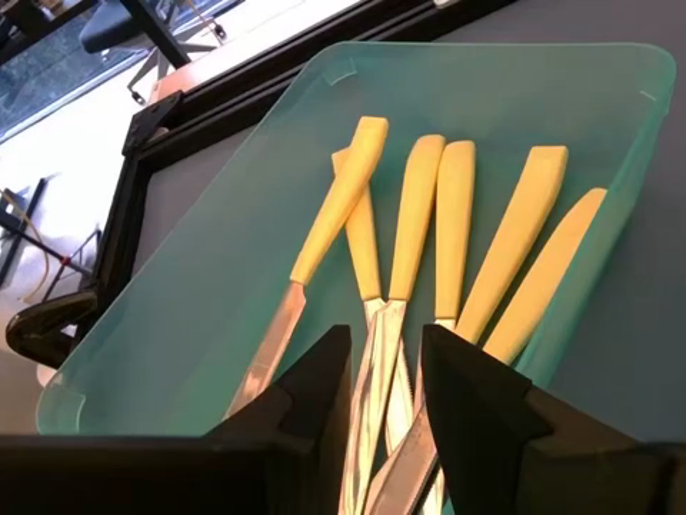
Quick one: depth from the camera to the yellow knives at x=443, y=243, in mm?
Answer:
228
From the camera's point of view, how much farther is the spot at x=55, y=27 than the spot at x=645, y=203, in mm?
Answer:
1186
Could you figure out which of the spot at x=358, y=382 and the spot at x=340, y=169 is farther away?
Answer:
spot at x=340, y=169
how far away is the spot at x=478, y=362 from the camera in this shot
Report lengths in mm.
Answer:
83
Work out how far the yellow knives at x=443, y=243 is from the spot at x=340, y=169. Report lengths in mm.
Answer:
80
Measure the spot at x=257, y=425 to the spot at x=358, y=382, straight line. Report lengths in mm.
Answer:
157
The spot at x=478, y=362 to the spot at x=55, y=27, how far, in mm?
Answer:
1744
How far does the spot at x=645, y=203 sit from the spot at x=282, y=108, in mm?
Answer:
194
